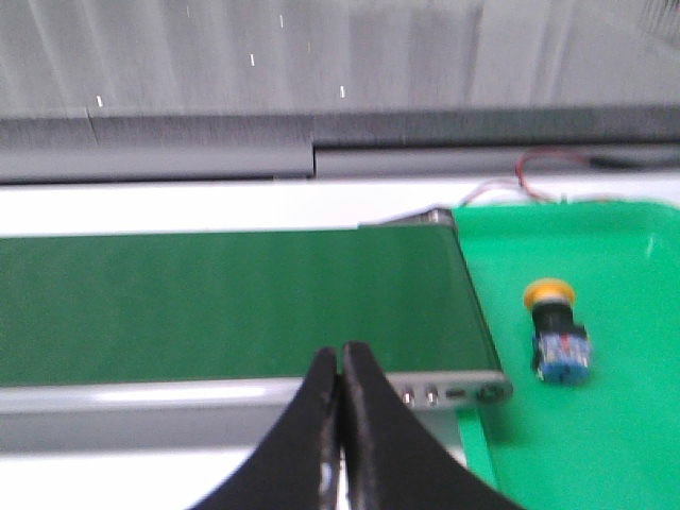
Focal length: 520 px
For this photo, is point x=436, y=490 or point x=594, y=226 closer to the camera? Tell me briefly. Looks like point x=436, y=490.
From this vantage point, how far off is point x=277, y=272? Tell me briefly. It's roughly 15 inches from the lens.
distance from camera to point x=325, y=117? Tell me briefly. 21 inches.
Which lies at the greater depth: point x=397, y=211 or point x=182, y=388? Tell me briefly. I think point x=397, y=211.
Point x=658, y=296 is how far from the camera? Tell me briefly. 17 inches.
